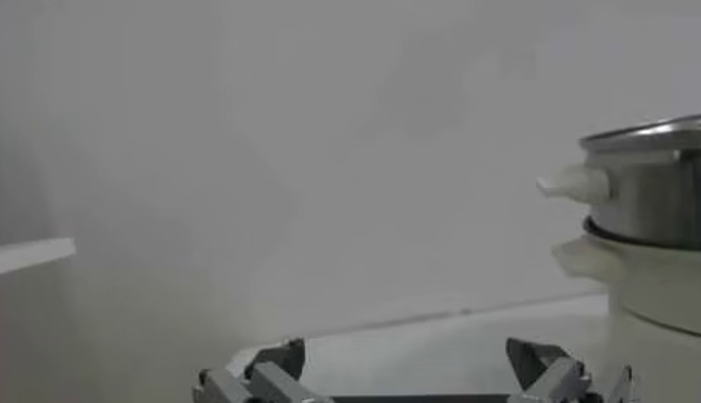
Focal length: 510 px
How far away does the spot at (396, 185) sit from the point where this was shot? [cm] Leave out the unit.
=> 68.0
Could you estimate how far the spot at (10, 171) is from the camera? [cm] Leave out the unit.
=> 75.7
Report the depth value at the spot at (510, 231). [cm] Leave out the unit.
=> 66.7
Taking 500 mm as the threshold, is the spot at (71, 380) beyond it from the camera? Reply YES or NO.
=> YES
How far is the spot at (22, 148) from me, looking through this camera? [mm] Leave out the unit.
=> 749
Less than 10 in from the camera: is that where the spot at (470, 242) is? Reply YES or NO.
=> NO
